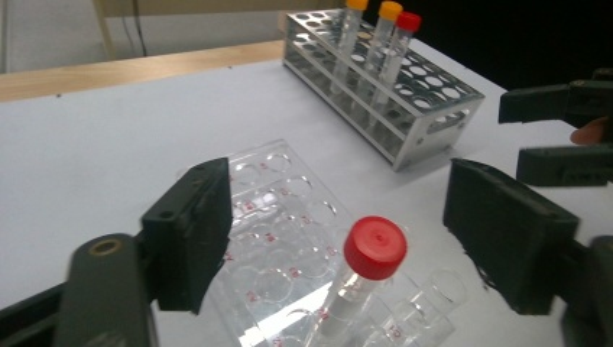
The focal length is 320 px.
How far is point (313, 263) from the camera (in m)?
0.163
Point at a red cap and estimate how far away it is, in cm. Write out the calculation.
Location: (375, 242)
Opposite edges: (361, 275), (388, 221)
Size in pixels = √((388 − 361)² + (275 − 221)²) = 60 px
Real size ≈ 2.2 cm
Depth = focal length × real size / size in pixels = 320 × 2.2 / 60 = 11.7 cm
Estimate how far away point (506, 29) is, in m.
1.002
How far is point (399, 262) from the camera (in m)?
0.107
